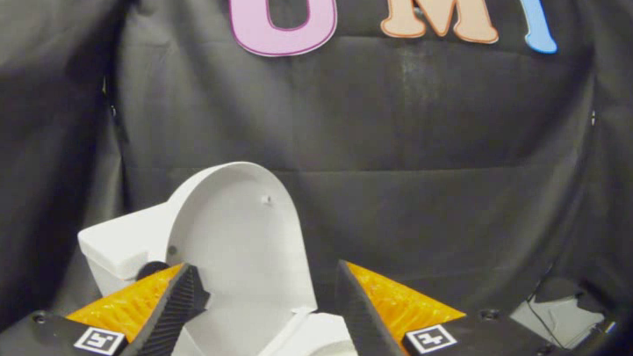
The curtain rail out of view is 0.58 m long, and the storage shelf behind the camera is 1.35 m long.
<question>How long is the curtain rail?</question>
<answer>The curtain rail is 0.58 m long.</answer>
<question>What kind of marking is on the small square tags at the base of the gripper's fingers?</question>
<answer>Black and white blocky code pattern</answer>
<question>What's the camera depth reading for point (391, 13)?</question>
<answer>561 millimeters.</answer>
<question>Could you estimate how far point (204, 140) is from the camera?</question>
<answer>695 millimeters.</answer>
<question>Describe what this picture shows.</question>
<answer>An open gripper faces a white, toilet-shaped object with its lid raised, in front of a dark fabric backdrop with colourful letters along the top.</answer>
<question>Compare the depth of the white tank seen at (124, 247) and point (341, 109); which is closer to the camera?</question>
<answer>The white tank seen at (124, 247).</answer>
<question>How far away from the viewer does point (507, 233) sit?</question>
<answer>724 millimeters.</answer>
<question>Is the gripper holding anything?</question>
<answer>No, its fingers are open with nothing held between them.</answer>
